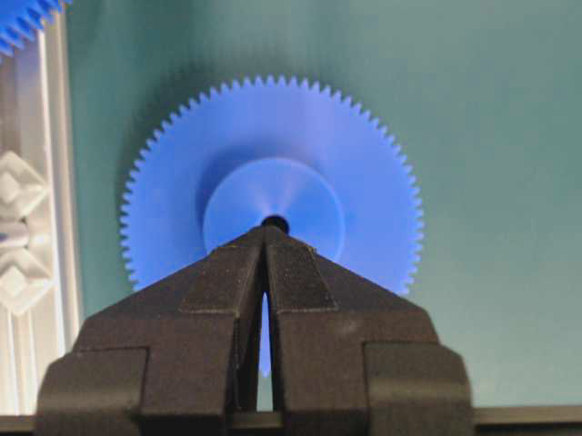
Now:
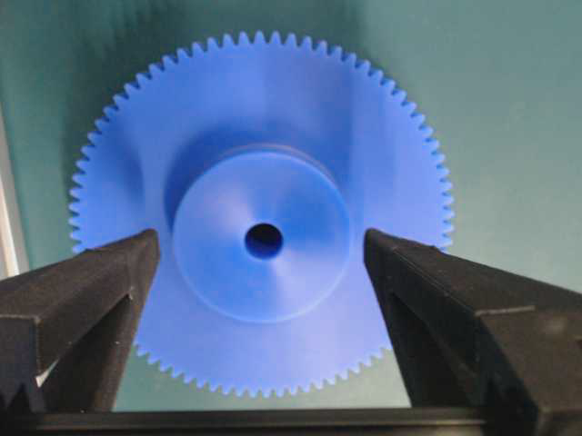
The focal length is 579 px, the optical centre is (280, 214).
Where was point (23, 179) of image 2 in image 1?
[83, 194]
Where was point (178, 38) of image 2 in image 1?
[209, 87]
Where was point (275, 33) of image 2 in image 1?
[282, 78]
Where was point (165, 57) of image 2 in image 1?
[201, 95]
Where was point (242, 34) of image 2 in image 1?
[258, 78]
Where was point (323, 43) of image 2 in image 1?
[317, 84]
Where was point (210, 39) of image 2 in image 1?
[235, 82]
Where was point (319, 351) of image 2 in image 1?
hidden
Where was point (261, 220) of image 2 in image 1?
[274, 212]
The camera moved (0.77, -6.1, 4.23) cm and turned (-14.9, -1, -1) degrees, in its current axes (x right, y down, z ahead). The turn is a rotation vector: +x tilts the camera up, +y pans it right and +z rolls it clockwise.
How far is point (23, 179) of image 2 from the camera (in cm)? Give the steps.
In image 1: (83, 194)
Lens distortion: small
Without the rotation = (83, 194) rotated by (14.9, 1, 1) degrees = (87, 35)
Shift in y = 35 - 179 = -144 px
Pixels from centre = 35 - 214 = -179 px
Depth = (focal length × move down - pixels from centre × move ahead) / shift = (579 × (-6.1) - (-179) × 4.23) / (-144) = (-3531.9 - (-757.17)) / (-144) = -2774.73 / (-144) = 19.3 cm
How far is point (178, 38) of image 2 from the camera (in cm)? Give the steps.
In image 1: (209, 87)
Lens distortion: small
Without the rotation = (209, 87) rotated by (14.9, 1, 1) degrees = (217, -85)
Shift in y = -85 - 38 = -123 px
Pixels from centre = -85 - 214 = -299 px
Depth = (focal length × move down - pixels from centre × move ahead) / shift = (579 × (-6.1) - (-299) × 4.23) / (-123) = (-3531.9 - (-1264.77)) / (-123) = -2267.13 / (-123) = 18.4 cm
